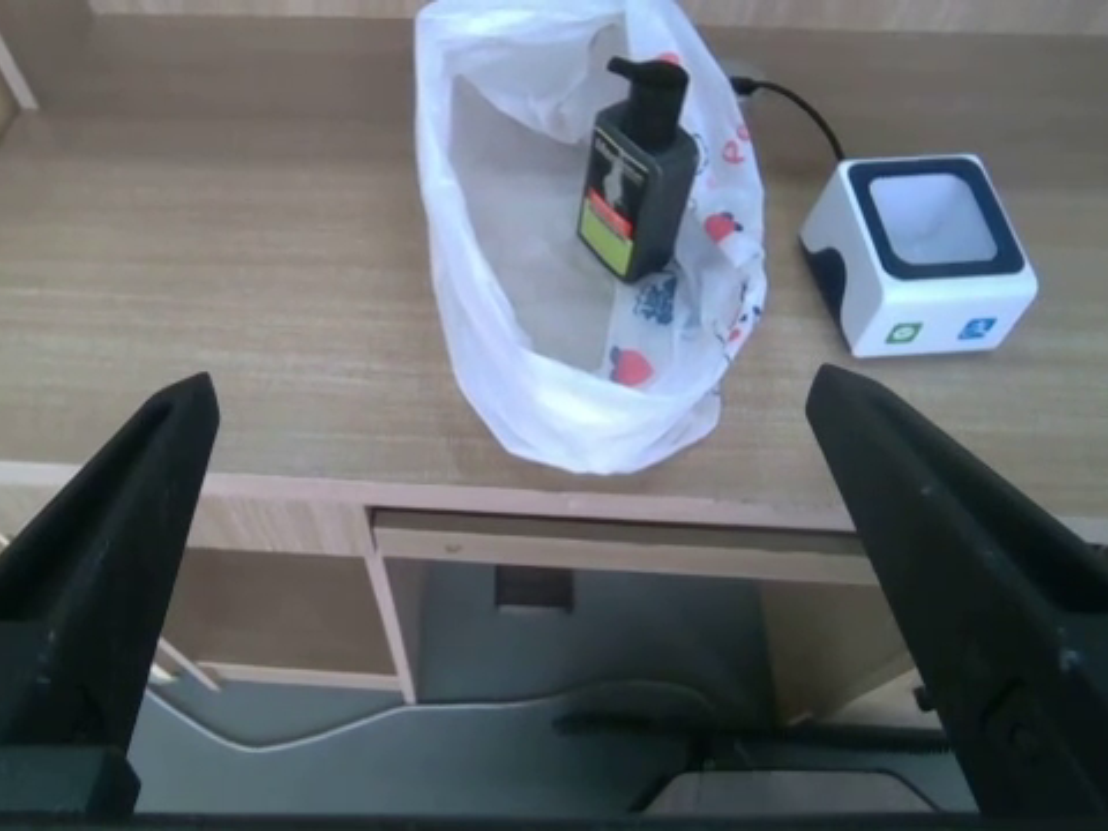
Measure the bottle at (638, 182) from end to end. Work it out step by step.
Actual size: about 12.9 cm
Edges: (623, 279), (658, 61)
Apparent size = sqrt((658 - 623)^2 + (279 - 61)^2) = 221 px
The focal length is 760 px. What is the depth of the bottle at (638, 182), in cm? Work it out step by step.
Distance from the camera = focal length * actual size / apparent size = 760 * 12.9 / 221 = 44.4 cm
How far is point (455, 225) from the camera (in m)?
0.38
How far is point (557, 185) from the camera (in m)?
0.54
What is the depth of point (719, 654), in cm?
105.1
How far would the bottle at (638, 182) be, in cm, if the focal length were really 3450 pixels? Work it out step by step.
Distance from the camera = focal length * actual size / apparent size = 3450 * 12.9 / 221 = 201.4 cm
